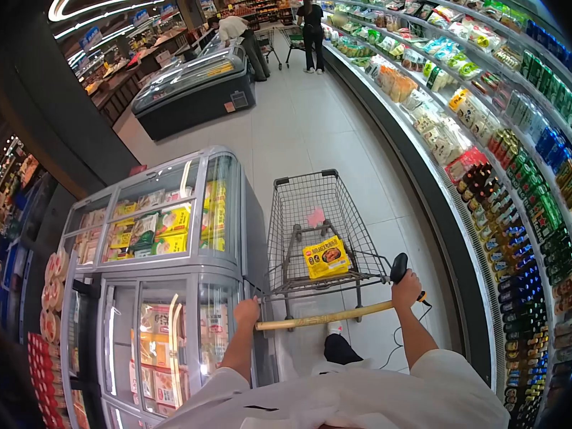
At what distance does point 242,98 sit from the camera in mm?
2768

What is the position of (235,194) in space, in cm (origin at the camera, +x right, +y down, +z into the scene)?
(-29.4, -11.7, 124.8)

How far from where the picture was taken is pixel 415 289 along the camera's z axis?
0.55 metres

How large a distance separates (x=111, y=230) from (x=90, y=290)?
0.70m

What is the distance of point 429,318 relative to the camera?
1.35 meters

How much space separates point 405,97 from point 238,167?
179.2 centimetres

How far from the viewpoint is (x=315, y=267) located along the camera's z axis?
1126 millimetres

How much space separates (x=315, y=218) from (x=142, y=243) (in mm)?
1208

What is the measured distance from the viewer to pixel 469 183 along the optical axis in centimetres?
111.8

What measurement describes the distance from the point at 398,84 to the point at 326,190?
5.112 feet

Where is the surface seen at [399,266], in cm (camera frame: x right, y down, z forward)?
(35.6, 16.4, 61.0)

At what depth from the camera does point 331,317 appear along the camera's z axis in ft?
1.93

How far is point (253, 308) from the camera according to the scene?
2.073ft

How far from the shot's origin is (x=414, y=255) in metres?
1.60

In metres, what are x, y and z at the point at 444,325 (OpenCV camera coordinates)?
(1.294, 0.896, 1.256)

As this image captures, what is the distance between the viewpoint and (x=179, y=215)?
1.33 metres

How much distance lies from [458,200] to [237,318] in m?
1.62
